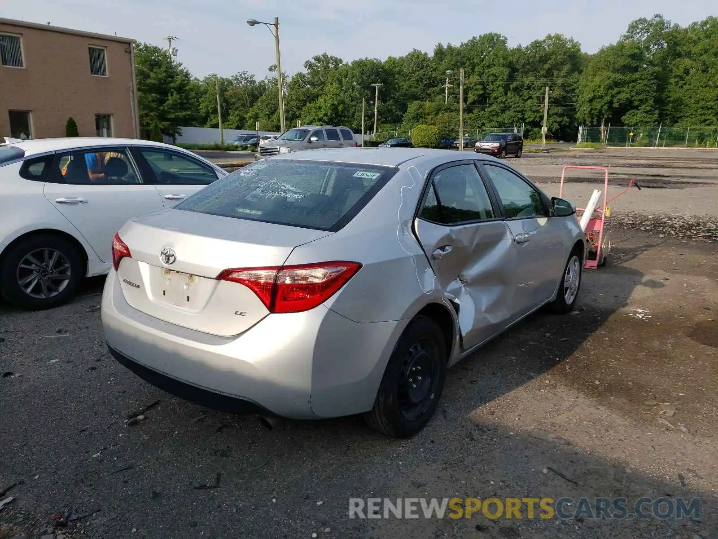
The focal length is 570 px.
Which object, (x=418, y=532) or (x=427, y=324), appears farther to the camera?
(x=427, y=324)

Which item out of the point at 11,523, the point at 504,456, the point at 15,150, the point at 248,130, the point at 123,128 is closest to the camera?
the point at 11,523

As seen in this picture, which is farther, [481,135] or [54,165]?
[481,135]

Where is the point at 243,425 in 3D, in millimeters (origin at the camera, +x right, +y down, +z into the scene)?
(-680, 918, 3354)

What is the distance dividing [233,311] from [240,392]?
1.23 ft

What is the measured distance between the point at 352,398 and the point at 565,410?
1.61 metres

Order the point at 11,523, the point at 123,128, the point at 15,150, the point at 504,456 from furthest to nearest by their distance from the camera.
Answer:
the point at 123,128, the point at 15,150, the point at 504,456, the point at 11,523

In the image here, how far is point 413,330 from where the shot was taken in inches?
119

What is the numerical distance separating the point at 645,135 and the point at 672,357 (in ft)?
239

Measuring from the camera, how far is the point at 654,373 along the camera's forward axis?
165 inches

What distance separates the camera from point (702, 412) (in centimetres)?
363

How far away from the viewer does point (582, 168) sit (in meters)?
7.99

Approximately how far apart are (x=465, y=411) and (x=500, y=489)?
2.60 ft

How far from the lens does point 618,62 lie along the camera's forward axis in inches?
3123

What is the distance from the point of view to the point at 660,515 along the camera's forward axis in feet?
8.63

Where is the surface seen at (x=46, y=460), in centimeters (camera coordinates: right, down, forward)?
(-163, 100, 297)

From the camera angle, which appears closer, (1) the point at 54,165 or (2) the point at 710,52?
(1) the point at 54,165

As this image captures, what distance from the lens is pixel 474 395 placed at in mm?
3785

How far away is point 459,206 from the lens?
3715mm

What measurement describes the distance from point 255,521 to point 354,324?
982mm

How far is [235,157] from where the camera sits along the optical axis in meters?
35.0

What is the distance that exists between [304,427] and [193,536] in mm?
1015

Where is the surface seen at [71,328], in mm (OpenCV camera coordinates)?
(-2454, 503, 4840)
